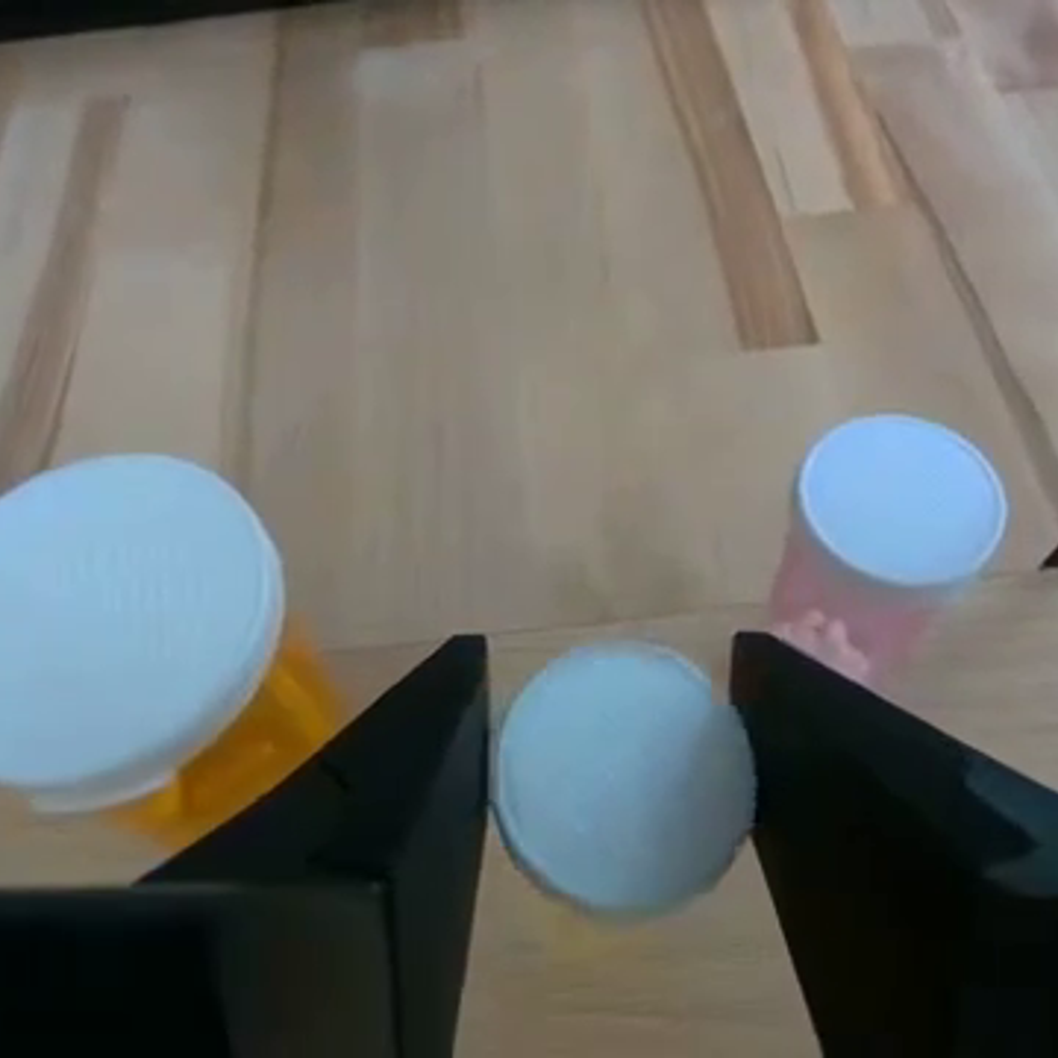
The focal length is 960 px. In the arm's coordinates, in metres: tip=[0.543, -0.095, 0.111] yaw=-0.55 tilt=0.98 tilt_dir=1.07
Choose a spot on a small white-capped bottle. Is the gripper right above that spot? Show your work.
Small white-capped bottle: at (621, 774)
Spot straight below the gripper: (629, 683)
Offset right in the picture: about -0.001 m
Offset up in the picture: about -0.015 m
Picture right, in the arm's axes = (cos(yaw), sin(yaw)) = (cos(-0.55), sin(-0.55)) = (0.853, -0.523)
Picture up, in the arm's axes = (-sin(yaw), cos(yaw)) = (0.523, 0.853)
Move = offset right * picture right + offset up * picture up = -0.001 * (0.853, -0.523) + (-0.015) * (0.523, 0.853) = (-0.009, -0.012) m
Goal = tip + move = (0.543, -0.095) + (-0.009, -0.012) = (0.534, -0.107) m
Distance to move = sqrt((-0.009)^2 + (-0.012)^2) = 0.015 m
Lined up (within 0.02 m)? 0.015 < 0.02, so yes
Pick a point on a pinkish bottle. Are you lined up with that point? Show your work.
Pinkish bottle: at (889, 527)
Spot straight below the gripper: (629, 683)
Offset right in the picture: about 0.034 m
Offset up in the picture: about 0.022 m
Picture right, in the arm's axes = (cos(yaw), sin(yaw)) = (cos(-0.55), sin(-0.55)) = (0.853, -0.523)
Picture up, in the arm's axes = (-sin(yaw), cos(yaw)) = (0.523, 0.853)
Move = offset right * picture right + offset up * picture up = 0.034 * (0.853, -0.523) + 0.022 * (0.523, 0.853) = (0.041, 0.001) m
Goal = tip + move = (0.543, -0.095) + (0.041, 0.001) = (0.584, -0.094) m
Distance to move = sqrt(0.041^2 + 0.001^2) = 0.041 m
Lined up (within 0.02 m)? 0.041 >= 0.02, so no
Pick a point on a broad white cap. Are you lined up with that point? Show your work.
Broad white cap: at (95, 630)
Spot straight below the gripper: (629, 683)
Offset right in the picture: about -0.062 m
Offset up in the picture: about 0.006 m
Picture right, in the arm's axes = (cos(yaw), sin(yaw)) = (cos(-0.55), sin(-0.55)) = (0.853, -0.523)
Picture up, in the arm's axes = (-sin(yaw), cos(yaw)) = (0.523, 0.853)
Move = offset right * picture right + offset up * picture up = -0.062 * (0.853, -0.523) + 0.006 * (0.523, 0.853) = (-0.050, 0.038) m
Goal = tip + move = (0.543, -0.095) + (-0.050, 0.038) = (0.493, -0.057) m
Distance to move = sqrt((-0.050)^2 + 0.038^2) = 0.063 m
Lined up (within 0.02 m)? 0.063 >= 0.02, so no
